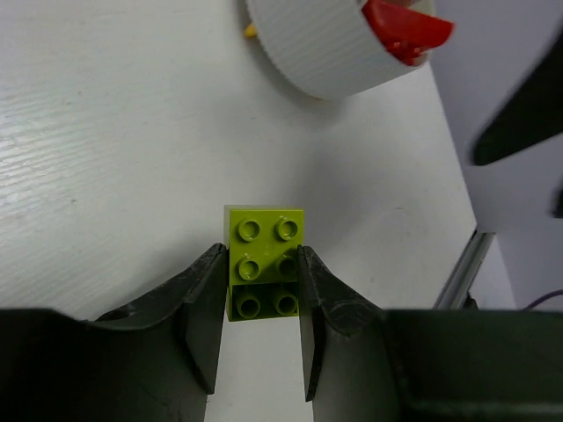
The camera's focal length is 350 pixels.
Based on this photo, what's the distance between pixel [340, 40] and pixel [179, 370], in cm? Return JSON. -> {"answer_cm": 21.4}
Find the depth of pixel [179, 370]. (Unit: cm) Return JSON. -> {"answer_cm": 7.7}
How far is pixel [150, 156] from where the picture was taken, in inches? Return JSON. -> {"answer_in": 8.1}
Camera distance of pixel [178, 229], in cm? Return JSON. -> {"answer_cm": 21.2}
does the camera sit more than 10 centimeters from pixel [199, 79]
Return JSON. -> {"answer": true}
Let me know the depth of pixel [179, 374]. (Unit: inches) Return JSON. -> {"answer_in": 3.0}
